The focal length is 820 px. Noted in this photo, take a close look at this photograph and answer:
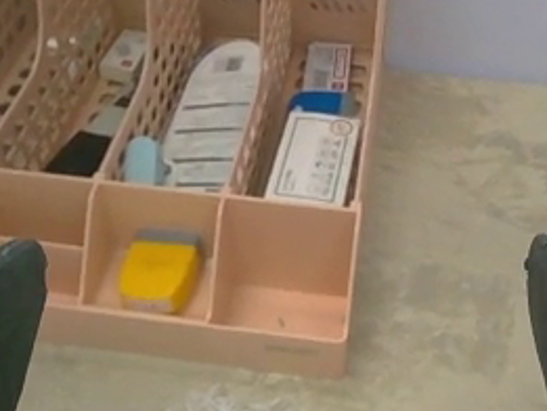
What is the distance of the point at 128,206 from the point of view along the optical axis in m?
0.517

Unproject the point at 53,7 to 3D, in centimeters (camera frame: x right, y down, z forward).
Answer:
(-16.6, -15.0, 61.5)

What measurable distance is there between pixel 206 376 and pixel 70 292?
100 millimetres

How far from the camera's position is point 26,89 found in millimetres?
575

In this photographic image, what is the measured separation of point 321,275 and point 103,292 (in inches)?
5.40

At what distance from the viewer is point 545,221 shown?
0.595 metres

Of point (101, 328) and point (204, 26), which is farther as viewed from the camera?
point (204, 26)

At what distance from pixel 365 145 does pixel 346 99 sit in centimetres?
13.5

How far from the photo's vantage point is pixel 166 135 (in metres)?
0.624

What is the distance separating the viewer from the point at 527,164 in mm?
634

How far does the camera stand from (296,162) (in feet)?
1.910

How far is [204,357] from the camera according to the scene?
52.2 cm

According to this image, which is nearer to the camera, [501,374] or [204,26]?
[501,374]

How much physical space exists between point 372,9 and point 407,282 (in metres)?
0.247

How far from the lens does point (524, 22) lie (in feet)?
2.182

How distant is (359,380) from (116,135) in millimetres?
222

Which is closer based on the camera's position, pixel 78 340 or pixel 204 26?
pixel 78 340

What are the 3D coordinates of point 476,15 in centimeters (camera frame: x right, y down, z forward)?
(17.3, -16.1, 67.1)

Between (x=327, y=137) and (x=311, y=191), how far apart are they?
0.054 metres

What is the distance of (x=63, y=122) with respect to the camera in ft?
2.041

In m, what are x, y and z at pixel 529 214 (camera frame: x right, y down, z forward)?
(0.190, 0.007, 0.598)
